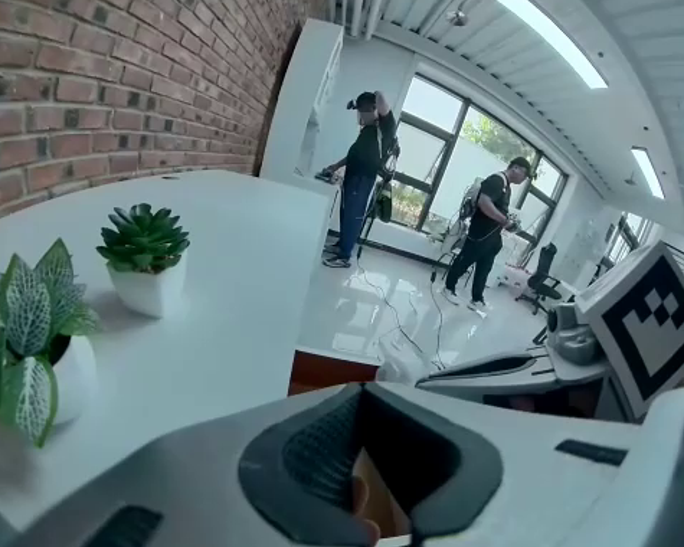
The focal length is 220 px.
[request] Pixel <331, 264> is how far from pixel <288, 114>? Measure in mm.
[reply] 1393 millimetres
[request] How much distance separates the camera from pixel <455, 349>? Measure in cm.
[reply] 161.4 centimetres
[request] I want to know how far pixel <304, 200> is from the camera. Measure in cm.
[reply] 82.3 centimetres
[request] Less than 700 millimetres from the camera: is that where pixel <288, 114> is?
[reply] no
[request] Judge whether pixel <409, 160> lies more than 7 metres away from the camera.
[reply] no
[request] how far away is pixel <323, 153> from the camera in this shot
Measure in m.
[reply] 2.614 metres
